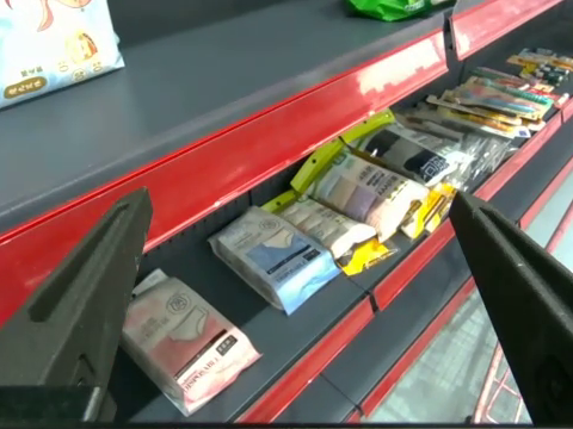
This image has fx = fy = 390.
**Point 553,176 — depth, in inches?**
Around 56.8 in.

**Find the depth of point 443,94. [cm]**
Around 109.6 cm.

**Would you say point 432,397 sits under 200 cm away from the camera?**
Yes.

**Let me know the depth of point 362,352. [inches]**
Around 38.7 in.

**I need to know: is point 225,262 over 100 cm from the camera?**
No.

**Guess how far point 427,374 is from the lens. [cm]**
Around 107.5 cm.

